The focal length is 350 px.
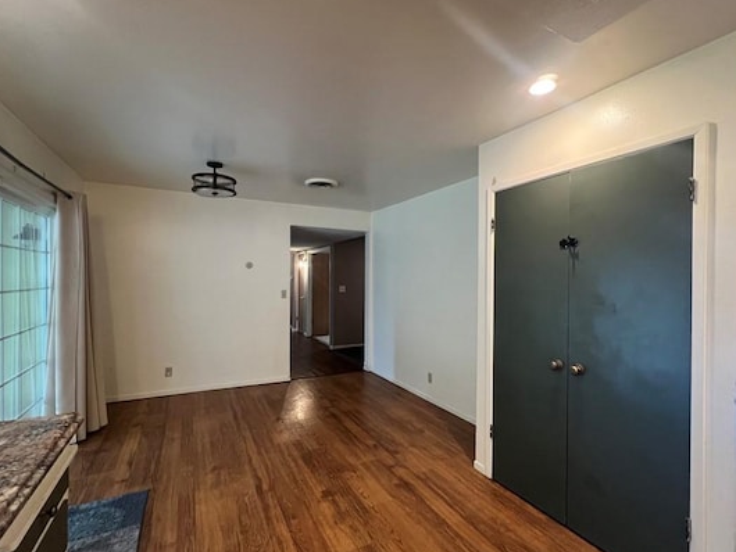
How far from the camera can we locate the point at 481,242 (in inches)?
102

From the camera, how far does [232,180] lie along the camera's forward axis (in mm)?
3145

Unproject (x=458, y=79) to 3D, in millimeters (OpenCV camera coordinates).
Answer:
(460, -992, 1788)

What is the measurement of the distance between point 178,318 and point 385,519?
3383 millimetres

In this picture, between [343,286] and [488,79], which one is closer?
[488,79]

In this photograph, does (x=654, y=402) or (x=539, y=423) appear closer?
(x=654, y=402)

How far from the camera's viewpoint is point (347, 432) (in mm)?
3261

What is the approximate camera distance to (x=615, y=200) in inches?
70.1

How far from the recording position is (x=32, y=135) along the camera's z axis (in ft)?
8.24

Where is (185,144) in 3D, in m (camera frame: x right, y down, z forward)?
(-1.41, -1.01, 2.74)

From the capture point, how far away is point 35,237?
2.91 m

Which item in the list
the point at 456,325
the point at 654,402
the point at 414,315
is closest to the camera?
the point at 654,402

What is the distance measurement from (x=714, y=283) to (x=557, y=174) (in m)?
0.93

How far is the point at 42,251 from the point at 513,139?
12.8ft

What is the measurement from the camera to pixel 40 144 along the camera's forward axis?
105 inches

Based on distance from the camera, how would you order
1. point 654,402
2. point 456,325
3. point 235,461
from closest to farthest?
1. point 654,402
2. point 235,461
3. point 456,325

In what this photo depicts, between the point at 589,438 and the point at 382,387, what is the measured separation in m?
3.03

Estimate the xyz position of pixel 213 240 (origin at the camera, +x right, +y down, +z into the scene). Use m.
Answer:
(-1.95, -0.44, 4.45)

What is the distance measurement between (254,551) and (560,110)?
2.98m

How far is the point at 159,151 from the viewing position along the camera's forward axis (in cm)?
289

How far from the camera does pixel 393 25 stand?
141 cm

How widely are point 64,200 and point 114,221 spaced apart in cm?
98

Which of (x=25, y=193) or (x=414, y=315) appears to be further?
(x=414, y=315)
